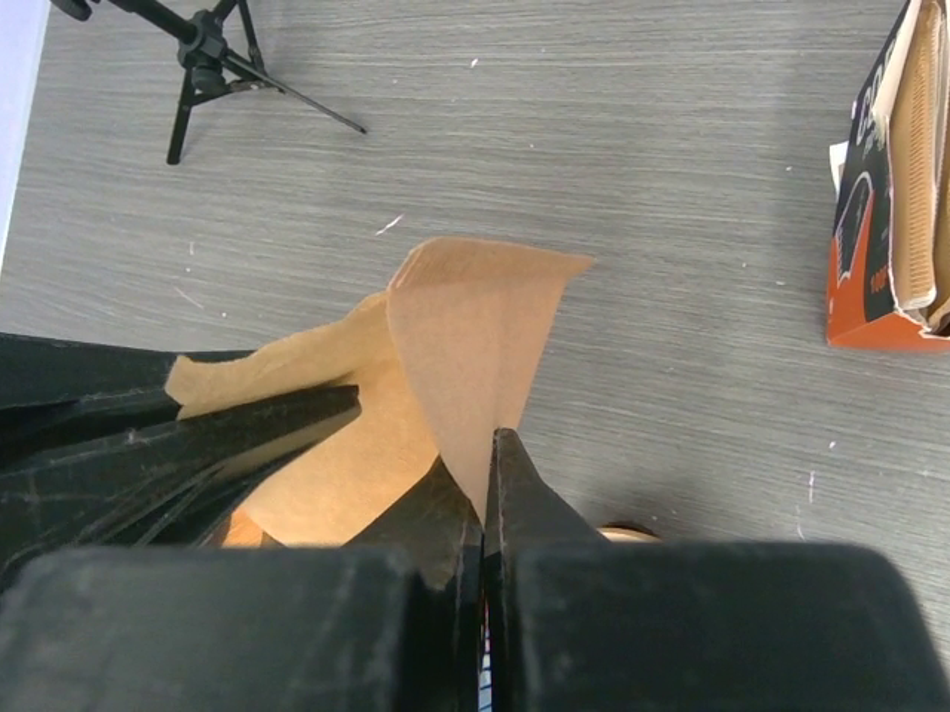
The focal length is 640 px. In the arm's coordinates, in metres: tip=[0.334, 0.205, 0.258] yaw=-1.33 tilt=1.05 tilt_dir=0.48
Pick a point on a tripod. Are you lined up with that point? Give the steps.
Tripod: pixel (204, 55)
Where the gripper would land if lowered straight down: (653, 442)
Offset right in the picture ≈ -0.281 m
Offset up in the picture ≈ 0.264 m
Picture right, in the arm's axes = (cos(yaw), sin(yaw)) = (cos(-1.33), sin(-1.33)) = (0.238, -0.971)
Picture up, in the arm's axes = (-sin(yaw), cos(yaw)) = (0.971, 0.238)
Move = offset right * picture right + offset up * picture up = -0.281 * (0.238, -0.971) + 0.264 * (0.971, 0.238) = (0.189, 0.336) m
Goal = tip + move = (0.334, 0.205) + (0.189, 0.336) = (0.523, 0.541) m
Distance to move = sqrt(0.189^2 + 0.336^2) = 0.386 m
Lined up (within 0.02 m)? 0.386 >= 0.02, so no
